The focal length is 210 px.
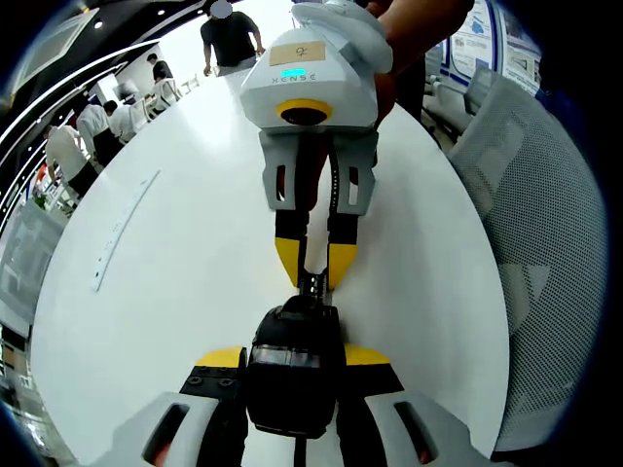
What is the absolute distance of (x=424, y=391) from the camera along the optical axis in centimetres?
11.4

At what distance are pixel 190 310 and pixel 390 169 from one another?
29.8cm

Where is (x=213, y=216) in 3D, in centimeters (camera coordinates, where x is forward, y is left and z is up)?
(25.6, 11.5, 3.9)

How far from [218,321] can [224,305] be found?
0.018 meters

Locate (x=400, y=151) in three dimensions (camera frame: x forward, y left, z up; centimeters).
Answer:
(26.4, -15.2, 14.3)

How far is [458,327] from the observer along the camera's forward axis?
0.438 feet

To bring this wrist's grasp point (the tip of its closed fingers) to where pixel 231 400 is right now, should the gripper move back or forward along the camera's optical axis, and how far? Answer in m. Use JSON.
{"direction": "back", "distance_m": 0.060}

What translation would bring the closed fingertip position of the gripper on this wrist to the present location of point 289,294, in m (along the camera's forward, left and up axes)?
(0.067, 0.013, 0.015)

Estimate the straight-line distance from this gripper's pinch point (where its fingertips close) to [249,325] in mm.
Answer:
77

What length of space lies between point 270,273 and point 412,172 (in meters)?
0.222

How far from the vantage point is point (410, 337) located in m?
0.142

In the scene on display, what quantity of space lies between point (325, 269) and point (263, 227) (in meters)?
0.090

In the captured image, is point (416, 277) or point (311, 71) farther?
point (416, 277)

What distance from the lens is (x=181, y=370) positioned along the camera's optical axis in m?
0.156

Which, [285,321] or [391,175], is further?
[391,175]

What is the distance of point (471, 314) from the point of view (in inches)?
5.30

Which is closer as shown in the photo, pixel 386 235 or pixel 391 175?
pixel 386 235

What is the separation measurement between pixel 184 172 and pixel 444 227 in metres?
0.438

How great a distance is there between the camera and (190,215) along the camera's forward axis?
0.883 feet

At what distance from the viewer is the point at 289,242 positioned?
169 millimetres

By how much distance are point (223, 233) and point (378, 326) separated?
19.4 cm

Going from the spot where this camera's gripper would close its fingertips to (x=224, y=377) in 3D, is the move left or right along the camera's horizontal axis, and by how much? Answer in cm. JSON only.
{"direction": "left", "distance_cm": 3.6}

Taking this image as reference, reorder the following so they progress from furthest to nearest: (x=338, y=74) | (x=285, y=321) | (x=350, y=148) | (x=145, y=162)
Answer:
(x=145, y=162) → (x=350, y=148) → (x=285, y=321) → (x=338, y=74)

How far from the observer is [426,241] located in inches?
7.20

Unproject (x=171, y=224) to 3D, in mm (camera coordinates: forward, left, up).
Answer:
(269, 195, 32)

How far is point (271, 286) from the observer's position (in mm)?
190

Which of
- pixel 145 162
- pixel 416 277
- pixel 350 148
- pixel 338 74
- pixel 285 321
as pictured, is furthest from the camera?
pixel 145 162
